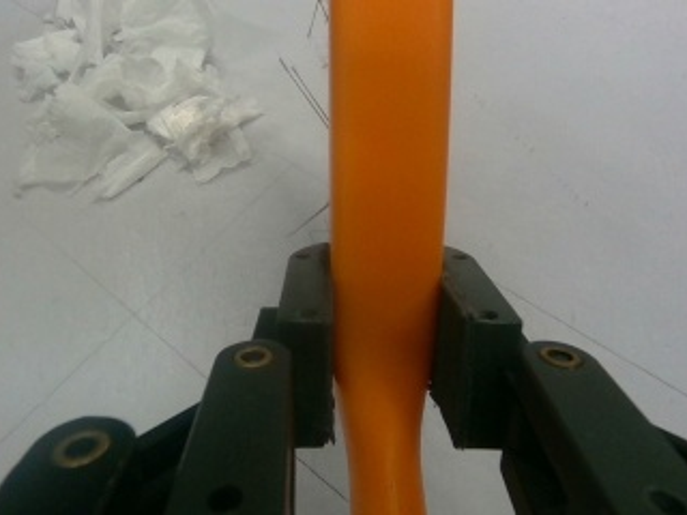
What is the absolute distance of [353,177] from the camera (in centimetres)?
8.5

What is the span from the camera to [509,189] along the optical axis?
0.200m

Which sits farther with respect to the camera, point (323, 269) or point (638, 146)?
point (638, 146)

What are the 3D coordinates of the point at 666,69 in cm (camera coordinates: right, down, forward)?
(16.3, -9.5, 23.6)

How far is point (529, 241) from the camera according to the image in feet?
0.610

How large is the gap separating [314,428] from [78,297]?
0.455ft

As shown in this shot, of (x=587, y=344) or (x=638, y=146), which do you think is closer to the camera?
(x=587, y=344)

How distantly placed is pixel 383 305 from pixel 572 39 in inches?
9.28

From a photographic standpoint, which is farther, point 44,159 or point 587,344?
point 44,159

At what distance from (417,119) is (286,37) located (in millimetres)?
203

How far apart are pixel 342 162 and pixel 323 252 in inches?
1.17

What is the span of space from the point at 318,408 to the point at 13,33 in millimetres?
310

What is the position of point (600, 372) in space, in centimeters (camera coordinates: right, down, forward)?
(3.7, 1.7, 6.8)

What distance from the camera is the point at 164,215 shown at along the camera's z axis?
196 mm

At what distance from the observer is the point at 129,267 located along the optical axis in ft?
0.601

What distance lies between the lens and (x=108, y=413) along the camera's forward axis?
0.154 metres

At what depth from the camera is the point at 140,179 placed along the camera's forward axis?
8.11 inches

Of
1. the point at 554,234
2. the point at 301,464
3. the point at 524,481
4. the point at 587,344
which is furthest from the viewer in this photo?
the point at 554,234

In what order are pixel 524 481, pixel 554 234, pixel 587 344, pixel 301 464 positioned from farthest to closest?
pixel 554 234 > pixel 587 344 > pixel 301 464 > pixel 524 481

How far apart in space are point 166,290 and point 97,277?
0.096ft

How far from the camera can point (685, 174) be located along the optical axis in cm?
20.1

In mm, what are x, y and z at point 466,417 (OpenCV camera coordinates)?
(21, 27, 78)

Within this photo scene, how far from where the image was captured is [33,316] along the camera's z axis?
173 mm
